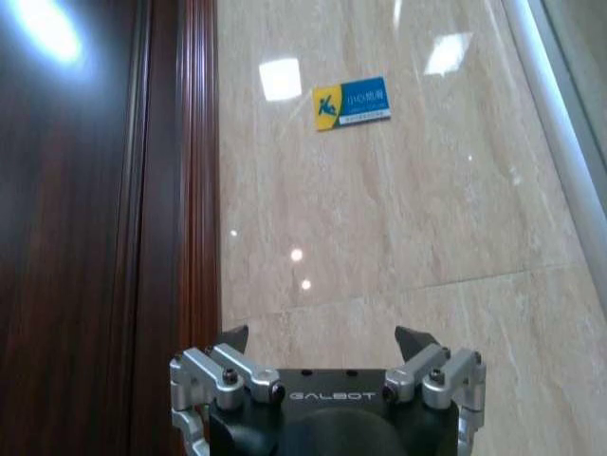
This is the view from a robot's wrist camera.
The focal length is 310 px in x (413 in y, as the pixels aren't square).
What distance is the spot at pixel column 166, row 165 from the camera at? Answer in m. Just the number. 0.593
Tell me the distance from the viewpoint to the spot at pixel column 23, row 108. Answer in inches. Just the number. 25.0
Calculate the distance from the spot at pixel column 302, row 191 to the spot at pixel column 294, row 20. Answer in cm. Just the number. 26.0
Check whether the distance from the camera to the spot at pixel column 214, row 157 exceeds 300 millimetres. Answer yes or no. yes
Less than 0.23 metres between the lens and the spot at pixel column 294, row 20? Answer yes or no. no
